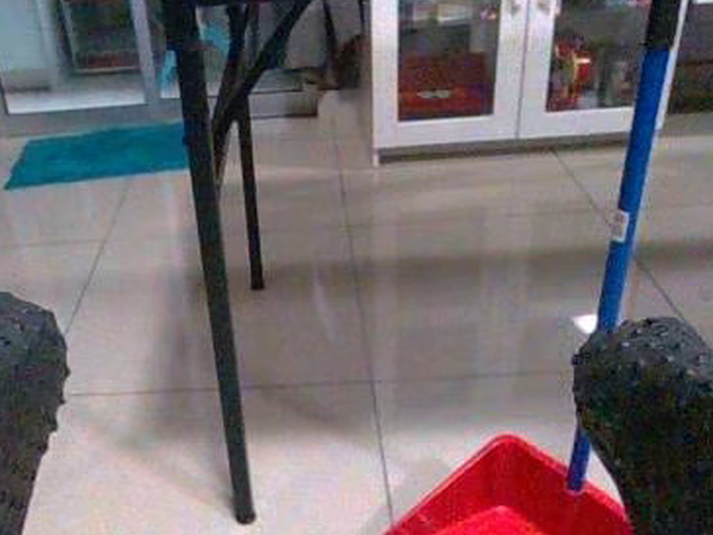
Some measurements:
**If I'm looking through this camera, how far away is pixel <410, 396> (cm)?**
127.0 centimeters

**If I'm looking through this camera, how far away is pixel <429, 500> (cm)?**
100.9 centimeters

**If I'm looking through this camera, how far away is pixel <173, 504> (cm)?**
107.8 centimeters

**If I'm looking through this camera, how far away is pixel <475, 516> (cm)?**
106.7 centimeters

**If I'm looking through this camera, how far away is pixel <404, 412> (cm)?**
124.1 centimeters

